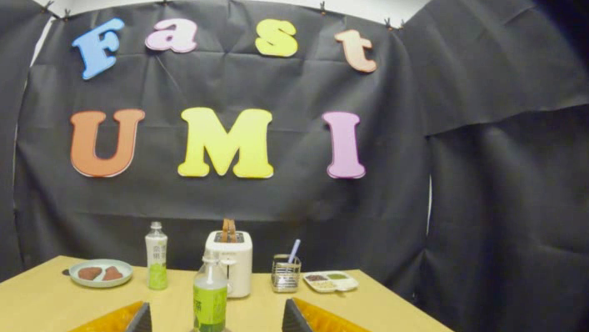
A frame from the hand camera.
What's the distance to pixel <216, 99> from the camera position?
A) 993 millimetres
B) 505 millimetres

A) 993 millimetres

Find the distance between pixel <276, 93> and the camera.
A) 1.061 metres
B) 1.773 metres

A) 1.061 metres

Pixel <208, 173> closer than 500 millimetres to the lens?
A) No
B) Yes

A) No

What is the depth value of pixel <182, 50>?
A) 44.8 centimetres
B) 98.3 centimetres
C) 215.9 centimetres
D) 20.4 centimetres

B) 98.3 centimetres

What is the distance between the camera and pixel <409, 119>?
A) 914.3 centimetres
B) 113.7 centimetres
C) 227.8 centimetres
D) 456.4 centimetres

B) 113.7 centimetres

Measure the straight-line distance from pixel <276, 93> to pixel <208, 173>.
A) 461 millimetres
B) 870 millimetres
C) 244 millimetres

A) 461 millimetres

